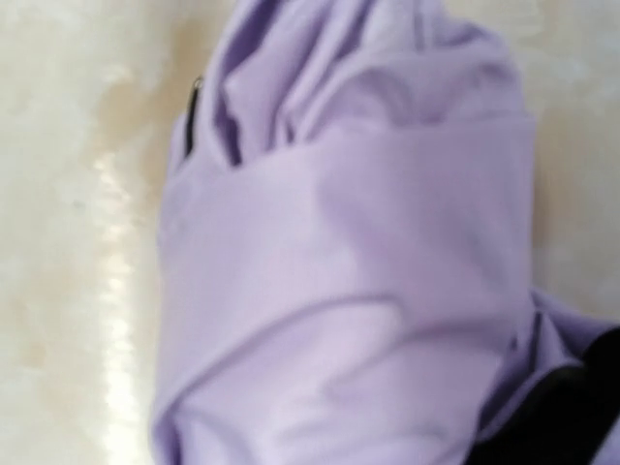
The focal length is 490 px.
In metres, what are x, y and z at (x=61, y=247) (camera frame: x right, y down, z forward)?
(-0.060, 0.004, 0.115)

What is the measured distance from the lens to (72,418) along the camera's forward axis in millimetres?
110

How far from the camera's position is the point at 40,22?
123mm

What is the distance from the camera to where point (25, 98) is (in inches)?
4.74

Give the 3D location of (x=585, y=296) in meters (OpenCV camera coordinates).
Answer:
(0.069, 0.016, 0.112)

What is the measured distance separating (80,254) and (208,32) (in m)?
0.065

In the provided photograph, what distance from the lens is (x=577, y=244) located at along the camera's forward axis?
0.114m

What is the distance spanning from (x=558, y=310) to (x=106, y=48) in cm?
13.3

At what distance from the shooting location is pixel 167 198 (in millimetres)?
114

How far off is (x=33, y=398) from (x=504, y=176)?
12.7cm

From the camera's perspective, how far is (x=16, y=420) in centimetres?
11.0

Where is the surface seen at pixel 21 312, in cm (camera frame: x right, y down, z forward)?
(-7.1, 2.0, 11.3)

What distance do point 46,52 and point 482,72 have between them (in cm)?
11.6

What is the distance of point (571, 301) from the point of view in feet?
0.367

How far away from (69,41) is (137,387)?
9.3cm

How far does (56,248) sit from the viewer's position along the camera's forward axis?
0.378 ft

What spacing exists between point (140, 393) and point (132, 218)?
42 mm

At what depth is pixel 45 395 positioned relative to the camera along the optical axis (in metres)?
0.111
